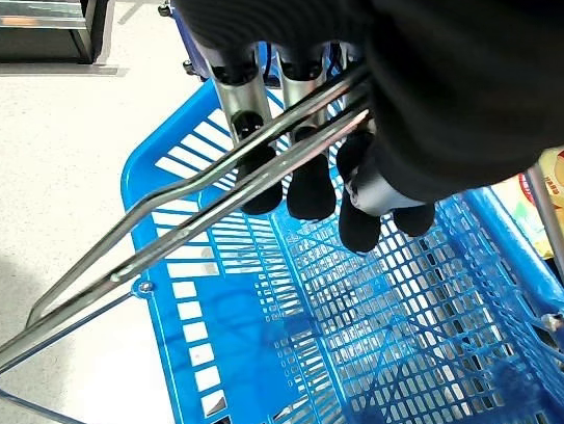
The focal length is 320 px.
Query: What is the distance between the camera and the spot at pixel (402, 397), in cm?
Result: 33.4 centimetres.
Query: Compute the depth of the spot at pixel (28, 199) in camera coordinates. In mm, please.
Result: Estimated at 672 millimetres.
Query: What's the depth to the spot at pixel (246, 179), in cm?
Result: Somewhere near 9.8 centimetres.
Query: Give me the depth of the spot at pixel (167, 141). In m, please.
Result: Roughly 0.295 metres from the viewpoint.
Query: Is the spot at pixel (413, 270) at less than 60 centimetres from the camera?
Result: Yep.
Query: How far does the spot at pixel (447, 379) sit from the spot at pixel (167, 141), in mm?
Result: approx 357 millimetres
